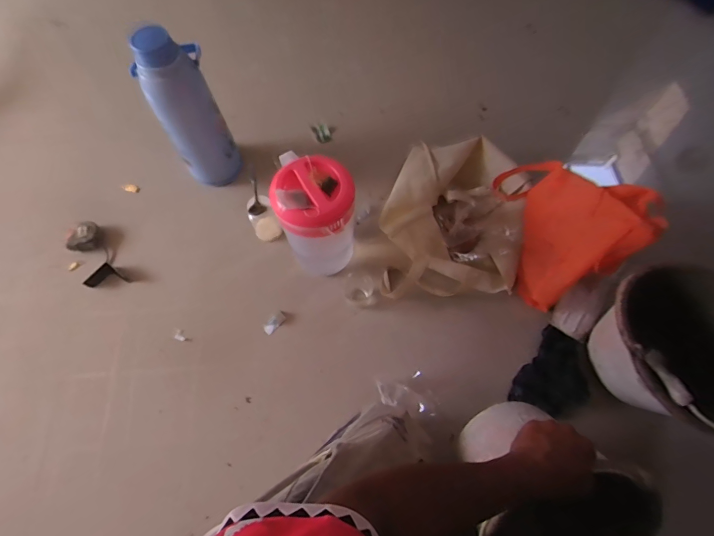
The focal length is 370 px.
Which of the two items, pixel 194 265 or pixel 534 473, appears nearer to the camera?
pixel 534 473

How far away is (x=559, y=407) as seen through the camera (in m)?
0.755

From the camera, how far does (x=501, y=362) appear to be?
0.822 metres

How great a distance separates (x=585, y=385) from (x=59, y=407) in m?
1.095

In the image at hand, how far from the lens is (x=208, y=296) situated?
87.6 centimetres

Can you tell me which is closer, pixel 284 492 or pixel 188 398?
pixel 284 492

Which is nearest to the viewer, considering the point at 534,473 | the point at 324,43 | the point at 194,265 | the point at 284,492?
the point at 534,473

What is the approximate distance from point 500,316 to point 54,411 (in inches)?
38.31

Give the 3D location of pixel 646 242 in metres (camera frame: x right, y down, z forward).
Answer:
(0.509, -0.045, 0.657)

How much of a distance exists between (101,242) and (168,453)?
527 millimetres

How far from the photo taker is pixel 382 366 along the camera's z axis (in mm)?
825

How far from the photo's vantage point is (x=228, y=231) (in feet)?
3.121

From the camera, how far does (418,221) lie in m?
0.883

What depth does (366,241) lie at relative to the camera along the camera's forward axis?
0.917 m

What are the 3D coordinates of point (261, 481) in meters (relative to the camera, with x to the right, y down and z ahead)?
(-0.185, 0.412, 0.724)

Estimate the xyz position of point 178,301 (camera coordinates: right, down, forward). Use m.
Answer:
(-0.415, 0.079, 0.870)

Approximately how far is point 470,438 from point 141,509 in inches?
24.96

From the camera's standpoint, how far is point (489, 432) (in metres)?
0.597

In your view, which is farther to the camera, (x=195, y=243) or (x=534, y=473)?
(x=195, y=243)

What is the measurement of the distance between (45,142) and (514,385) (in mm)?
1524

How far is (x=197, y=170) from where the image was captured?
36.24 inches

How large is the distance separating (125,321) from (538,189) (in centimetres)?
97.7

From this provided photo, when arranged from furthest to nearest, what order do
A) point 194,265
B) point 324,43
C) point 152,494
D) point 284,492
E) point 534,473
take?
point 324,43 → point 194,265 → point 152,494 → point 284,492 → point 534,473
